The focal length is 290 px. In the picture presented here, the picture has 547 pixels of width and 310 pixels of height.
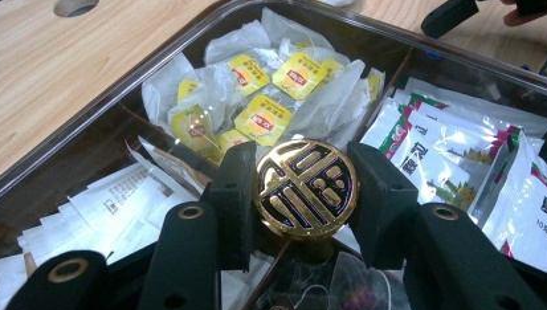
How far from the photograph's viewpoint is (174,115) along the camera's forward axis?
0.526ft

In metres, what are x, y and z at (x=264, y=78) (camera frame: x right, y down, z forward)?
(-0.006, -0.051, 0.195)

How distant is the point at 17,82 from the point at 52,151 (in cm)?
17.5

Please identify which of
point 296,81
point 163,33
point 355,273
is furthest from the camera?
point 163,33

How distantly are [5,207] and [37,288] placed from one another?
12.3cm

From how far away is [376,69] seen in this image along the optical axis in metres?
0.189

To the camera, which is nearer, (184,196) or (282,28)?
(184,196)

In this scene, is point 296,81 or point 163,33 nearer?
point 296,81

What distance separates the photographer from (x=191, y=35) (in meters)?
0.183

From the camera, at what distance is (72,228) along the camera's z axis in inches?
6.14

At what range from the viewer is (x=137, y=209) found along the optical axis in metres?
0.160

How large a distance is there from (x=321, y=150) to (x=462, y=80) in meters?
0.127

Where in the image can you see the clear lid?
(126,82)

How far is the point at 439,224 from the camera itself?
0.215ft

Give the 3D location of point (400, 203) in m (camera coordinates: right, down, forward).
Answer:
(0.032, 0.012, 0.073)

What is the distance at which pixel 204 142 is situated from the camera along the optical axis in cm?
15.1

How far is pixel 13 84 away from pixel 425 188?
338mm

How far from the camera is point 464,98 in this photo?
0.171 meters
